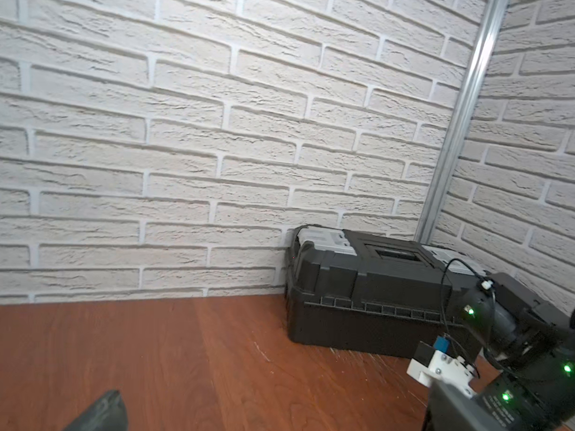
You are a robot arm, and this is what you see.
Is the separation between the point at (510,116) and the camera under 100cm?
Yes.
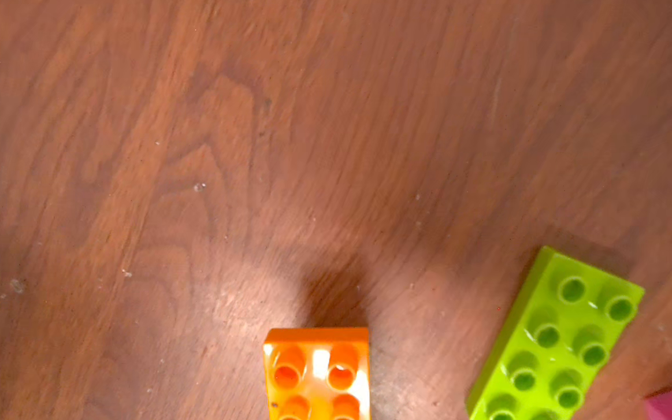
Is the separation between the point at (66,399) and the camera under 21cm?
Yes.
